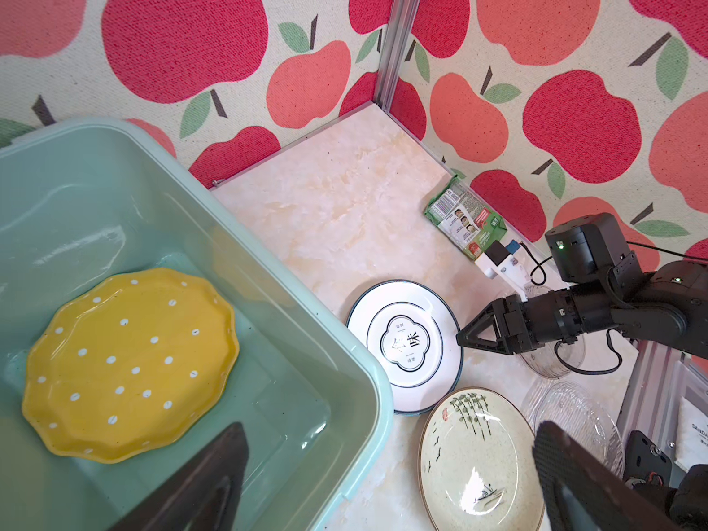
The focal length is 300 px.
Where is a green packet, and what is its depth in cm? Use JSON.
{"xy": [460, 214], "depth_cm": 56.9}
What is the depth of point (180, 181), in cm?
25.7
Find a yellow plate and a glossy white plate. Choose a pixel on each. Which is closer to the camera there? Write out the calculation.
Yellow plate: pixel (134, 354), depth ~ 34.7 cm
Glossy white plate: pixel (481, 490), depth ~ 39.0 cm
Depths: 34.7 < 39.0
Closer: yellow plate
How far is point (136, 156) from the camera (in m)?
0.275
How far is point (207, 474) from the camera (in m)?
0.074
